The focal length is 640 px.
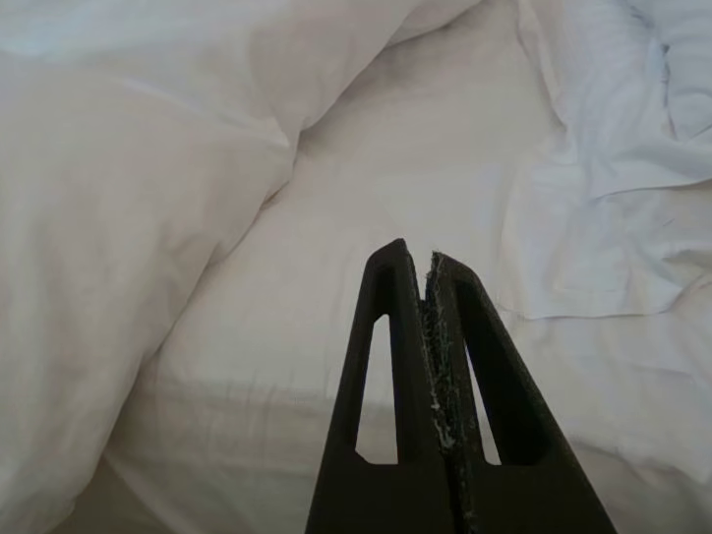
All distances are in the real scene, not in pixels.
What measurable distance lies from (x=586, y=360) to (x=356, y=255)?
17.4 centimetres

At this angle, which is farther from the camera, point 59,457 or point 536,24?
point 536,24

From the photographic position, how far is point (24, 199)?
382 mm

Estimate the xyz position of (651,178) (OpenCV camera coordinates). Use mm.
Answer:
(206, -61, 433)

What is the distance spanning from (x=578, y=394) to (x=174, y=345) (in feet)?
0.855

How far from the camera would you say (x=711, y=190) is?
41.8 centimetres

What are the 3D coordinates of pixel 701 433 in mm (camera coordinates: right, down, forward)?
(212, 102, 372)

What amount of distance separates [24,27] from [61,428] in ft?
1.186

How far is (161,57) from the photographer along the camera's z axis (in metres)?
0.517

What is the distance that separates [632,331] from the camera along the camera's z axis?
0.403 m

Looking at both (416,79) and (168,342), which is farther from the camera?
(416,79)

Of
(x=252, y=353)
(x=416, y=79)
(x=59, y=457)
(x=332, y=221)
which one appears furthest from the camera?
(x=416, y=79)

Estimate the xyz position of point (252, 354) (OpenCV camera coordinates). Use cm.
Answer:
(-6.7, 5.8, 41.2)

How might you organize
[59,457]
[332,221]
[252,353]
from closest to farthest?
[59,457], [252,353], [332,221]

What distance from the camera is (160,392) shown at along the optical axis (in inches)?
16.17

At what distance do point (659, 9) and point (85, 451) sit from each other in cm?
55.0

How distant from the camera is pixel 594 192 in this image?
18.11 inches

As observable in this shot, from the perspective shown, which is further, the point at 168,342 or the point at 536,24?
the point at 536,24

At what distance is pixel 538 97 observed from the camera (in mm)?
670

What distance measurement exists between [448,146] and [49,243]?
0.356 meters

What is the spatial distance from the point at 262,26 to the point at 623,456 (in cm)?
42.1

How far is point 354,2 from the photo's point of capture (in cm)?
58.7

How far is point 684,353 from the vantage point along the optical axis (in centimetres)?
39.5
